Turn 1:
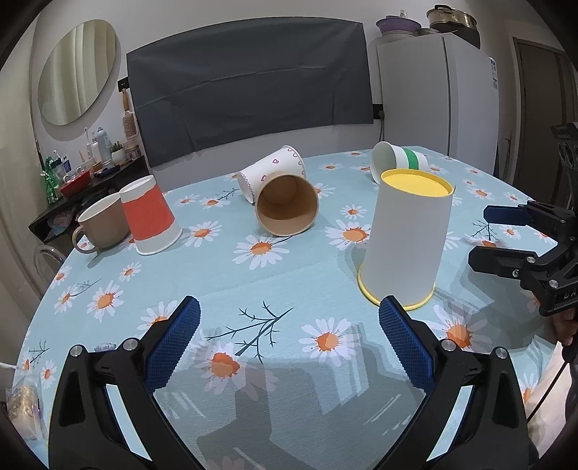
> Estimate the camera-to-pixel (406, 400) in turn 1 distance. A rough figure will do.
9 cm
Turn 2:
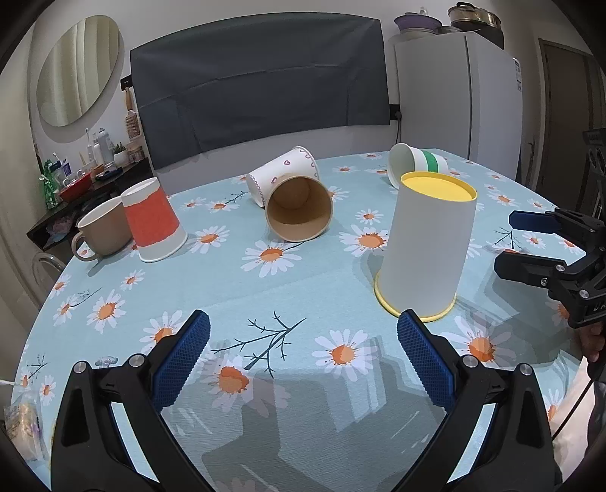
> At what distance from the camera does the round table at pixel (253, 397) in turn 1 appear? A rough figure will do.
11 cm
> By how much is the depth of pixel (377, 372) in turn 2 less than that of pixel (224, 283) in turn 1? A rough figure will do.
8 cm
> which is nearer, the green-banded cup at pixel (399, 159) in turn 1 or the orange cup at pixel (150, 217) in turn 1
the orange cup
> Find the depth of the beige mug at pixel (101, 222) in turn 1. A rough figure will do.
25 cm
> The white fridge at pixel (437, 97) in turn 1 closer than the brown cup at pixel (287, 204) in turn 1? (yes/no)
no
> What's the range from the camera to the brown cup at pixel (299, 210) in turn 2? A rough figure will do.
30 cm
